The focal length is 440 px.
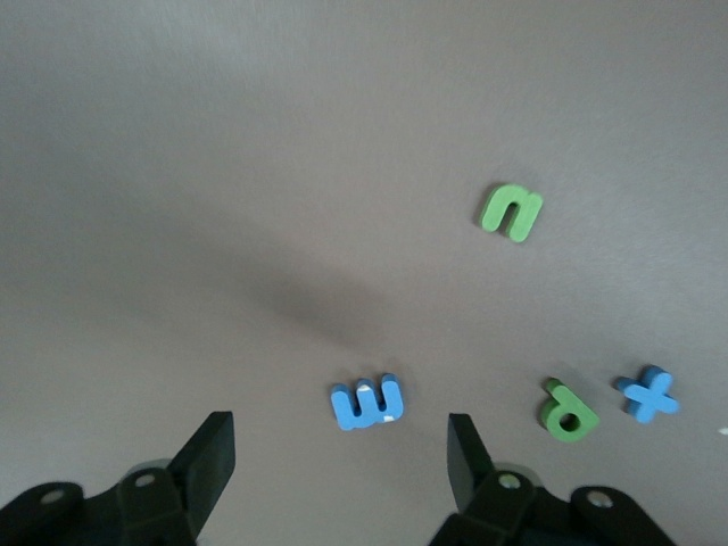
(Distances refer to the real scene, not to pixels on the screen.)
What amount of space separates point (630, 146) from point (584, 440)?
0.157 meters

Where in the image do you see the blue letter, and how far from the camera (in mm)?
[366,404], 234 mm

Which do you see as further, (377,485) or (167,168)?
(377,485)

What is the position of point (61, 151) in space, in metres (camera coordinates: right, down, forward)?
(-0.149, -0.062, 0.213)

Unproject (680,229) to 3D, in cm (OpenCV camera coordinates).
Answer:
(15.3, -2.4, 21.3)

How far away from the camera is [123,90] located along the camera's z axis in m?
0.205

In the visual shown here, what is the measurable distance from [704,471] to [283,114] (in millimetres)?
297

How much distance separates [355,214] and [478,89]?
0.265 feet

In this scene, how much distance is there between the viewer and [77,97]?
0.679 ft

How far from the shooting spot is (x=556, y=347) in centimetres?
23.0

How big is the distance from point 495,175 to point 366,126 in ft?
0.214

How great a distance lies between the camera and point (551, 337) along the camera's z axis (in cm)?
22.9

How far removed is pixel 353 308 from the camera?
22.9cm

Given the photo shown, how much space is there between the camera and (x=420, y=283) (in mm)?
224

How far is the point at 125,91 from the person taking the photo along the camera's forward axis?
0.206m

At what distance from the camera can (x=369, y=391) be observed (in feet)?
0.763

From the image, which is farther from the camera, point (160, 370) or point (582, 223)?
point (160, 370)

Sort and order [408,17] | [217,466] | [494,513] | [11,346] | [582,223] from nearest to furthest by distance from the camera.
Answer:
[494,513] → [217,466] → [408,17] → [582,223] → [11,346]
